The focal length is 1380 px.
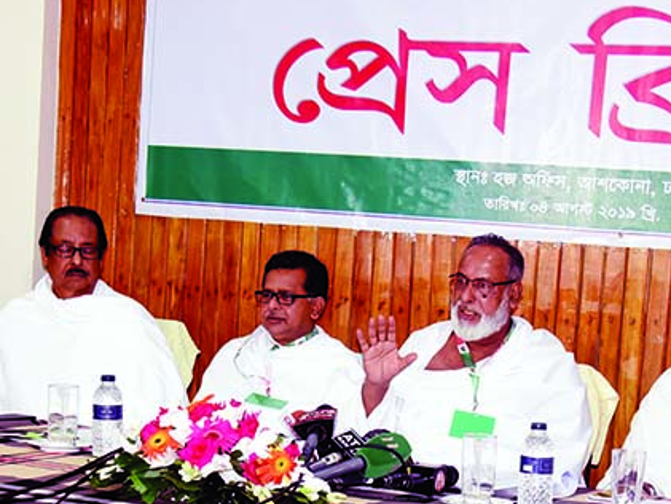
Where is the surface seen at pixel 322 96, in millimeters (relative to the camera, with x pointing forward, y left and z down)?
(5417, 50, -608)

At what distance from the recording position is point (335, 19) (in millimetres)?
5396

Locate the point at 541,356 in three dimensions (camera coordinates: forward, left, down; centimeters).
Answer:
(423, -62, 32)

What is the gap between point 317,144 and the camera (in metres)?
5.43

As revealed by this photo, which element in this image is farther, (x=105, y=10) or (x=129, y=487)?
(x=105, y=10)

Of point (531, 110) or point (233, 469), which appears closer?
point (233, 469)

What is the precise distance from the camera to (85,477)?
3086mm

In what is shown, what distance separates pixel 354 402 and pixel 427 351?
305mm

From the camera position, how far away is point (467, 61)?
5181 millimetres

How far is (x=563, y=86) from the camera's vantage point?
16.6 feet

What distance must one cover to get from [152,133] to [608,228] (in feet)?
6.27

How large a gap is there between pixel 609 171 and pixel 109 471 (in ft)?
8.38

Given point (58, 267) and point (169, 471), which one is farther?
point (58, 267)

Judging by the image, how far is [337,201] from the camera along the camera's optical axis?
540 cm

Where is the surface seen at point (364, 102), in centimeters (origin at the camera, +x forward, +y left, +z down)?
(535, -11, -57)

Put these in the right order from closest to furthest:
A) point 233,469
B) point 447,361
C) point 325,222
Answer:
point 233,469 < point 447,361 < point 325,222

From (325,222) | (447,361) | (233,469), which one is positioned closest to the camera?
(233,469)

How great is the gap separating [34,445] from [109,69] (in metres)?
2.51

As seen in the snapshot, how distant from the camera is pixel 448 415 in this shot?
13.9ft

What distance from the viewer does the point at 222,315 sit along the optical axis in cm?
565

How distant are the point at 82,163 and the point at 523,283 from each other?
1.96 m

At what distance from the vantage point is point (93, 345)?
16.3 feet

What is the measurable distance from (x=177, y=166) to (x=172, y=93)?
302mm
